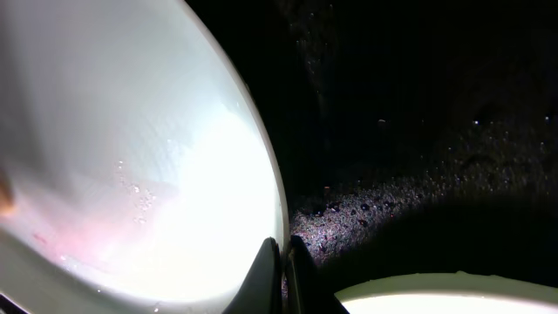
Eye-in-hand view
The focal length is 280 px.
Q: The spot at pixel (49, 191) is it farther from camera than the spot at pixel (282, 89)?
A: yes
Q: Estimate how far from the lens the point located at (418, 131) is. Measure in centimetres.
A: 8.5cm
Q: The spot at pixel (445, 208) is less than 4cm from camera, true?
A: no
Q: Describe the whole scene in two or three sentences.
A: A large white, rounded dish-like object with a pinkish smear and some droplets fills the left side, and the edge of another white object shows at the bottom right. Behind them is a very dark surface dotted with shiny droplets. The dark tips of a gripper are at the bottom centre, at the edge of the large white object.
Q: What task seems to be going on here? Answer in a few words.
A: Possibly handling or washing dishes
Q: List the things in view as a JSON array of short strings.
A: ["large white dish-like object", "second white object with a curved edge", "dark surface with droplets", "dark gripper tips"]
